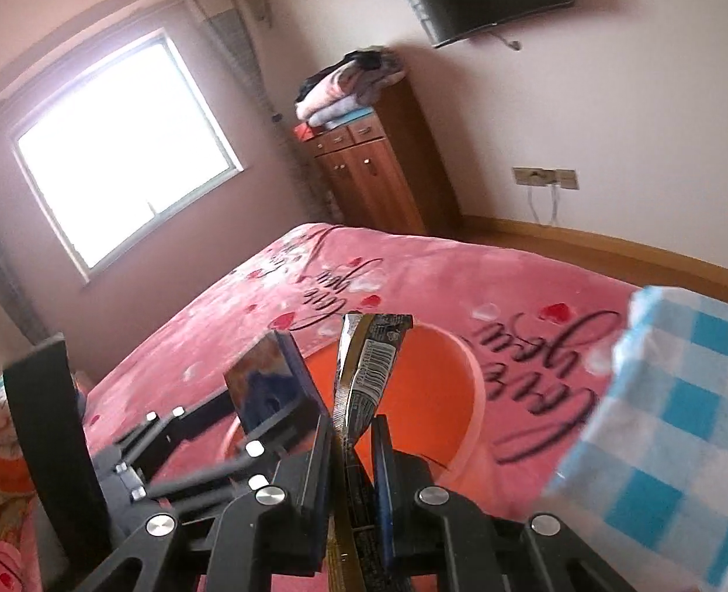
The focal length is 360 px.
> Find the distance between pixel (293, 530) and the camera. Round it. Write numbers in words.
six centimetres
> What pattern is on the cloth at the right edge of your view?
It has a blue and white checked pattern.
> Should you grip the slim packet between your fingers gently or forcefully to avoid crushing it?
Gently
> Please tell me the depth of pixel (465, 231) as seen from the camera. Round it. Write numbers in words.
two hundred nine centimetres
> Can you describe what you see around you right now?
I'm in a room with a bright window, a wooden cabinet with folded fabric piled on top, and a large surface covered in a pink cloth. My gripper is at a slim packet in front of an orange round container. A checked cloth is off to the right.
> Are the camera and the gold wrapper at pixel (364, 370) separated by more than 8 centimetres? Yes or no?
yes
